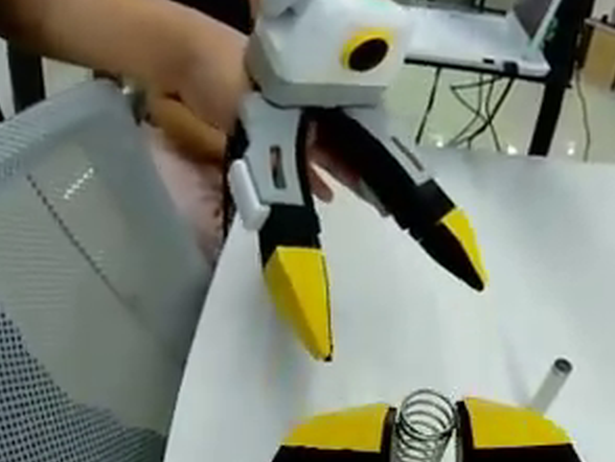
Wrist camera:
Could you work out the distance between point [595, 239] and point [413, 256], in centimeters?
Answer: About 21.2 centimeters apart.
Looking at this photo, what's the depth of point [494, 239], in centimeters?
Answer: Estimated at 40.1 centimeters.
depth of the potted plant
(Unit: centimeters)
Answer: I'd need a view that shows the potted plant, and this one doesn't.
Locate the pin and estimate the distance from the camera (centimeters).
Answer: [553, 385], 20.7 centimeters
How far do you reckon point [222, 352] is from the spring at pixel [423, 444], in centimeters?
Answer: approx 19.7 centimeters
